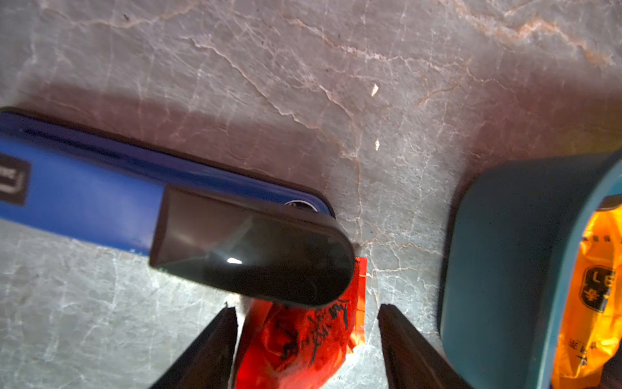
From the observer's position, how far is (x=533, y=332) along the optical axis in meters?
0.088

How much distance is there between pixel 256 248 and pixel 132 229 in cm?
3.8

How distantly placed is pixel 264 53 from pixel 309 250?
0.098 m

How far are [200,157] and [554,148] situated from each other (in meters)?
0.238

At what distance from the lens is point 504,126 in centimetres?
14.7

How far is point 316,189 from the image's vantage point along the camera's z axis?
0.127 meters

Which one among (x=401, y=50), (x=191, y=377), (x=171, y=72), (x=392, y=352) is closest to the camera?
(x=191, y=377)

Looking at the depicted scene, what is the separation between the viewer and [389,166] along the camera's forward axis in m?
0.134

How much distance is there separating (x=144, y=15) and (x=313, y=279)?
0.131m

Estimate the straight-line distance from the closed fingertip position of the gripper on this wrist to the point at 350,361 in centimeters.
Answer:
8.0

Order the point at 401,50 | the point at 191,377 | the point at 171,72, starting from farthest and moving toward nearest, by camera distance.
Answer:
the point at 401,50, the point at 171,72, the point at 191,377

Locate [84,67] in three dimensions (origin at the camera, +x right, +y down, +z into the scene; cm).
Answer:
(-10.1, -5.3, 9.8)

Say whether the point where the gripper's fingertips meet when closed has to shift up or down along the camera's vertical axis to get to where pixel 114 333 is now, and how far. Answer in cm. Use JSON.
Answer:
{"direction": "down", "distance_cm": 1.9}

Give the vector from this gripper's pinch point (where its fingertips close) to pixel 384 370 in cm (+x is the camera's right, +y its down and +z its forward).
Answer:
(5.3, 6.6, 5.7)

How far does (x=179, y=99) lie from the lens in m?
0.107

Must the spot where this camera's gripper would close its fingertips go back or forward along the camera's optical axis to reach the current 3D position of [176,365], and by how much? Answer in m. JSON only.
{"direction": "back", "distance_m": 0.031}

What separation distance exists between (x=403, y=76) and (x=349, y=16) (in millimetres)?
44

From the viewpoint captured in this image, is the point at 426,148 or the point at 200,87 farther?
the point at 426,148

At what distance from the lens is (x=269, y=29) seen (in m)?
0.111

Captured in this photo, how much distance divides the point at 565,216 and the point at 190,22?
177 mm

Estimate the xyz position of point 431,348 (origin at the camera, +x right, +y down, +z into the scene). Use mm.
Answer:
(39, 46, 68)

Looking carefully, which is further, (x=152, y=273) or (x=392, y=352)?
(x=152, y=273)

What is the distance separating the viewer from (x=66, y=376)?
0.113 m

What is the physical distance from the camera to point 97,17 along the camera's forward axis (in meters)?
0.097

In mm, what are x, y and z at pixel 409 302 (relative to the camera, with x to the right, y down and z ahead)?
(69, 70, 149)

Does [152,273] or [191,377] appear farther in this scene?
[152,273]

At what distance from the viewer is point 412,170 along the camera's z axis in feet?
0.450
